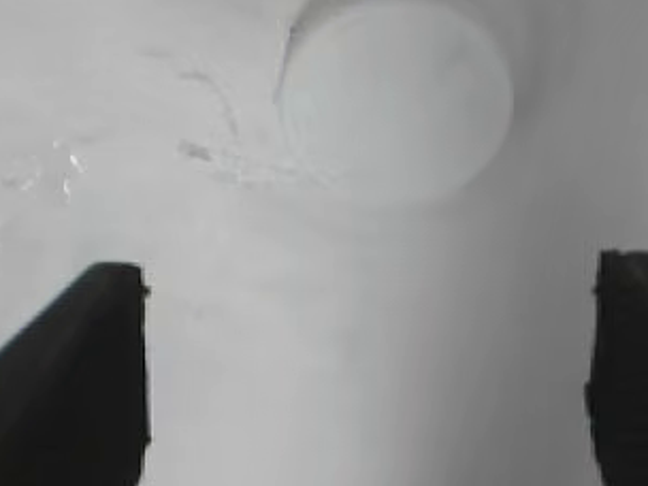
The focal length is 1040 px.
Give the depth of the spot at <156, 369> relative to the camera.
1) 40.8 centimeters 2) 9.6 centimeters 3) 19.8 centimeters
3)
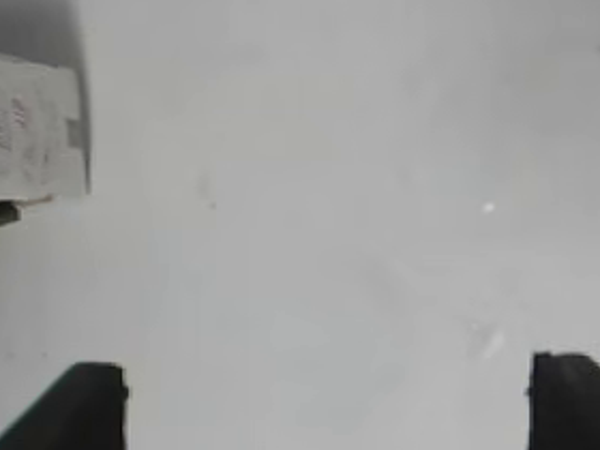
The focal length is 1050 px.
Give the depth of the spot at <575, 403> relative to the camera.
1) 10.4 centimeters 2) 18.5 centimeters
1)
